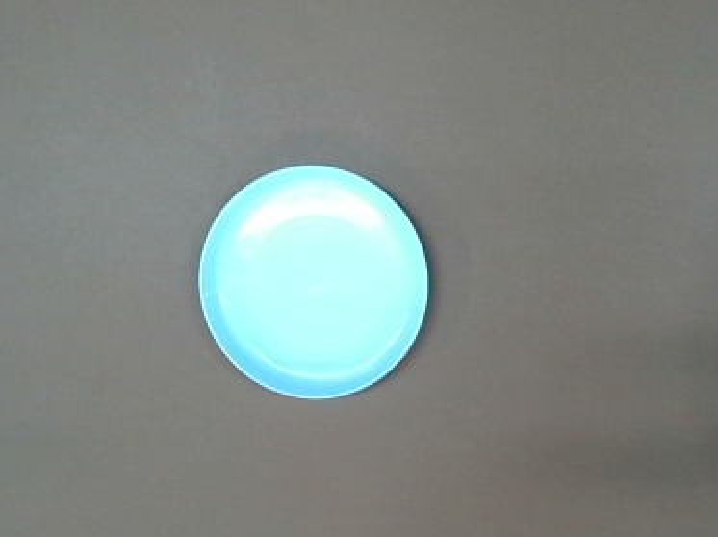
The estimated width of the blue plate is eighteen centimetres.
